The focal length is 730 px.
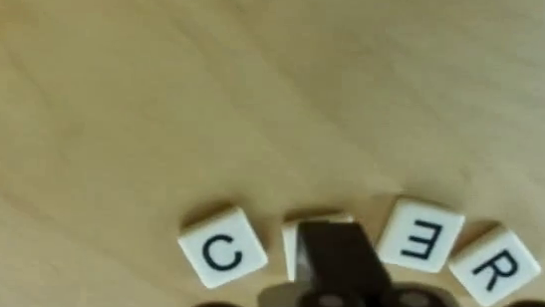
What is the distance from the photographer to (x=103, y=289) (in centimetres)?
19.7

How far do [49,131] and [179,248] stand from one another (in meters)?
0.047

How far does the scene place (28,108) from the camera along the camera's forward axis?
0.174 meters

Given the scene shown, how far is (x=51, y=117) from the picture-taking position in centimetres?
17.5

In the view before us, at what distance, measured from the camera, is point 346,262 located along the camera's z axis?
5.80 inches

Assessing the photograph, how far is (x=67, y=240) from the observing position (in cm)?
19.0

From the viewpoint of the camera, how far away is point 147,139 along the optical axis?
18.1 centimetres

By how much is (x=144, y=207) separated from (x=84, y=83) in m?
0.037

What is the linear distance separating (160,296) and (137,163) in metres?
0.041

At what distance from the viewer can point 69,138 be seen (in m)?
0.178

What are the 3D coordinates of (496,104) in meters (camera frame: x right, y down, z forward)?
(0.055, -0.012, 0.187)

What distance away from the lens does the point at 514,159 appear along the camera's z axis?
0.640 ft

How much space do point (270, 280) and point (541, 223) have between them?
74 millimetres

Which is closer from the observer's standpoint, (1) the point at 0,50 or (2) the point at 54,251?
(1) the point at 0,50

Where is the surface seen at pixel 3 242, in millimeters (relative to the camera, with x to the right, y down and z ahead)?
(-72, 24, 188)

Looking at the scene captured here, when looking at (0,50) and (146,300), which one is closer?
(0,50)
